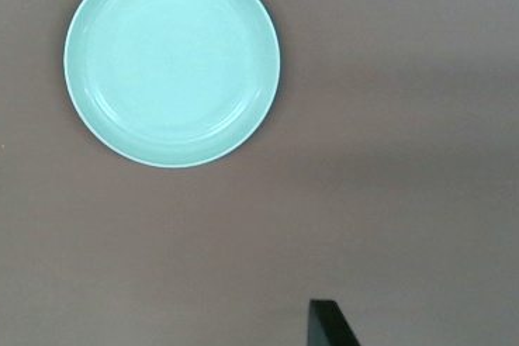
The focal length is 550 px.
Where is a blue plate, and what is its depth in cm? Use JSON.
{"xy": [172, 54], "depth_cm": 51.7}
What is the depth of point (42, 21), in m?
0.515
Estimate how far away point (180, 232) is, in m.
0.574
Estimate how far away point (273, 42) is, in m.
0.492
